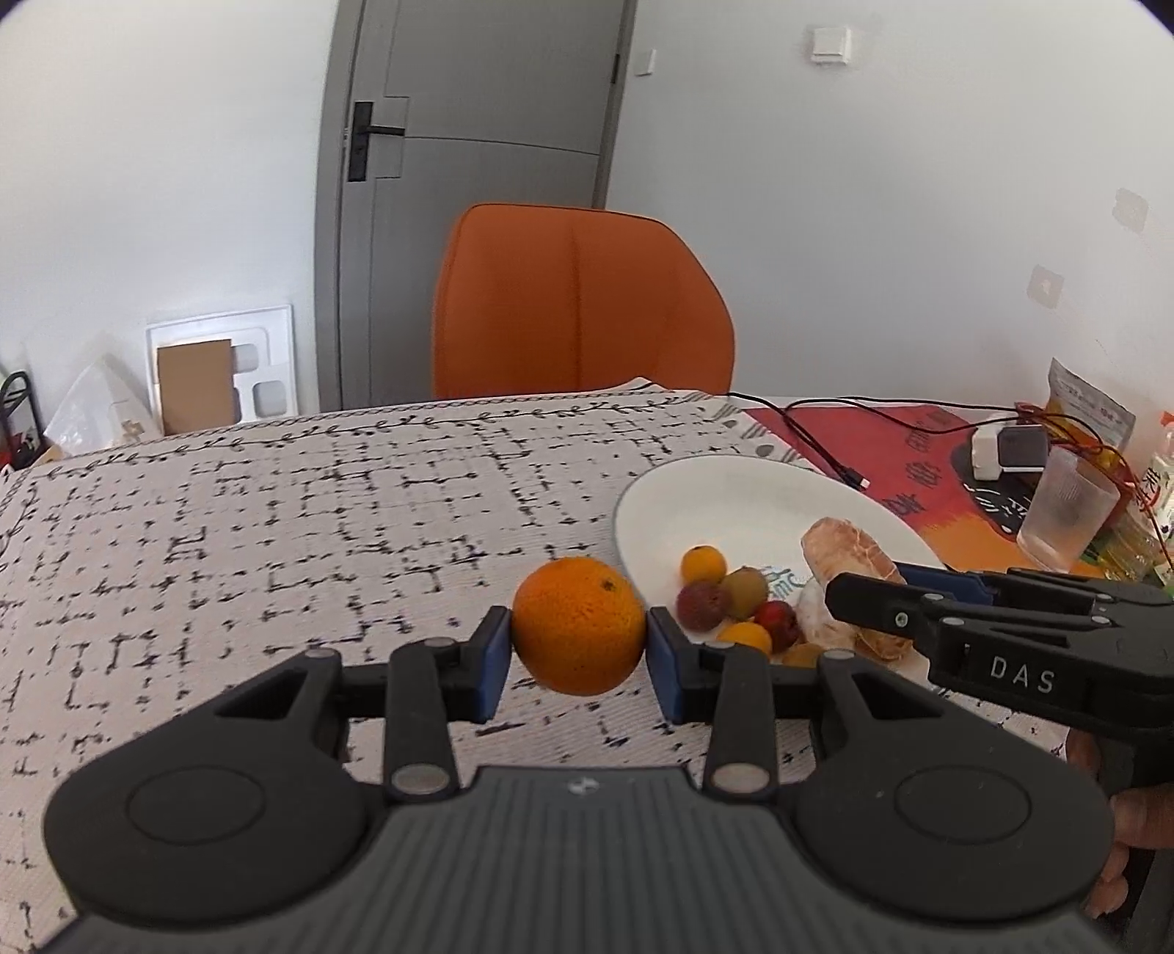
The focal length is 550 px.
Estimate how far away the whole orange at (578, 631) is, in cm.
15.1
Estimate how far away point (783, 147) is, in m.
0.94
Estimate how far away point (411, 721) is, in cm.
7.2
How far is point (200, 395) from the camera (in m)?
1.28
